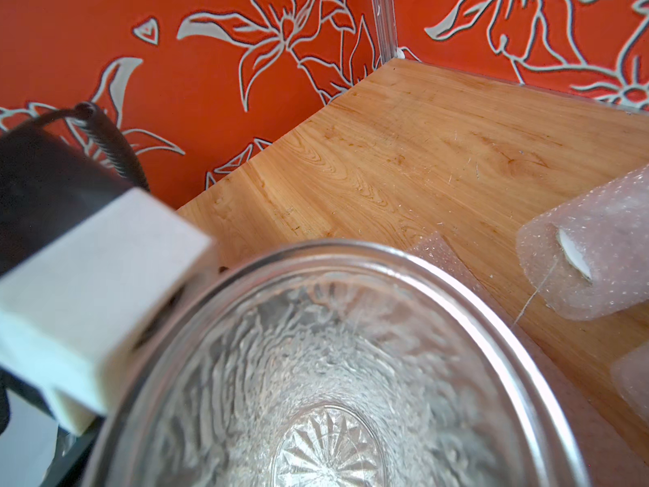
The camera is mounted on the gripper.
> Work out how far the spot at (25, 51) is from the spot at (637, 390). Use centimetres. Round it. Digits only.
81
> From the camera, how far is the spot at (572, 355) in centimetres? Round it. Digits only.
24
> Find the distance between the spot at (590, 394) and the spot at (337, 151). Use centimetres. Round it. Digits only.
46
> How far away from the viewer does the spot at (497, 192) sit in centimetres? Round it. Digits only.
36
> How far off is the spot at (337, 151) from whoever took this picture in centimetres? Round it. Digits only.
53
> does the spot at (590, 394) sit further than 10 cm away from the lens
yes
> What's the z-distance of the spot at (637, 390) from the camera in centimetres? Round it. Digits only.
21
